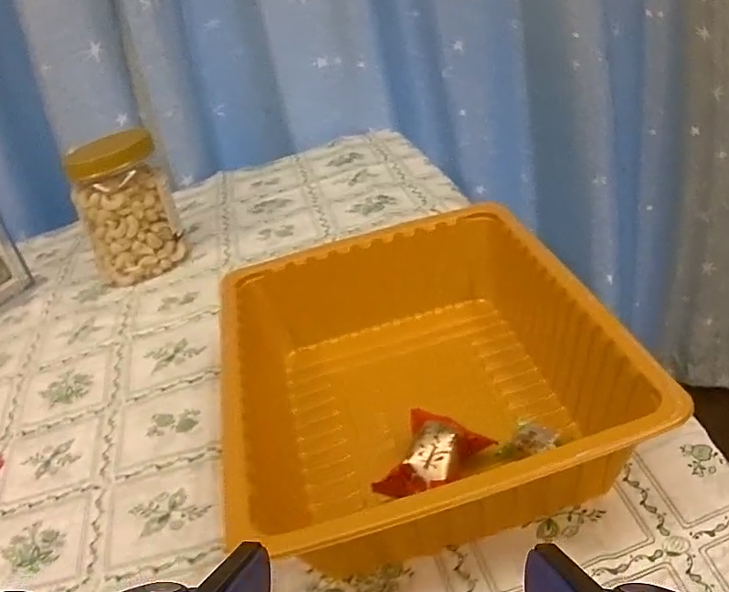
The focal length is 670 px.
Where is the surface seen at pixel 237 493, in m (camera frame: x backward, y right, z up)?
(-0.300, -0.059, -0.089)

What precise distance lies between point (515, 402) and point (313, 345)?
165 mm

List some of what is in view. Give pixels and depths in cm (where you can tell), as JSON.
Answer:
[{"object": "green candy", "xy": [527, 440]}, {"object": "red candy", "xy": [433, 458], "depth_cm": 33.9}]

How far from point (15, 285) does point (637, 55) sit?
0.979m

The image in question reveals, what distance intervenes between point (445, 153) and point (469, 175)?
0.186 feet

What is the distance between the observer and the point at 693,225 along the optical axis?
1249mm

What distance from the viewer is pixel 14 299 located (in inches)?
28.12

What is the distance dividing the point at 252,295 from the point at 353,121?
53.1cm

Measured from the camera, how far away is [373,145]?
2.910 ft

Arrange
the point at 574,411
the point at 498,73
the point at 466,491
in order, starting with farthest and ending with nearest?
the point at 498,73 → the point at 574,411 → the point at 466,491

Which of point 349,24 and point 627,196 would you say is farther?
point 627,196

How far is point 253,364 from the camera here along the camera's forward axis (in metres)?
0.418

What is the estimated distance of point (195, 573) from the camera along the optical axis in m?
0.341

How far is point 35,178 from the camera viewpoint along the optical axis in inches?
36.99

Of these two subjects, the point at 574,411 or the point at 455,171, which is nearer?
the point at 574,411

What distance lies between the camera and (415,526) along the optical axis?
29.4 centimetres

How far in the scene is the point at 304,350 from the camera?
19.85 inches

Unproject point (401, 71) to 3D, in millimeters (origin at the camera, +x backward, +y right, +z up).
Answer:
(-985, 52, 335)
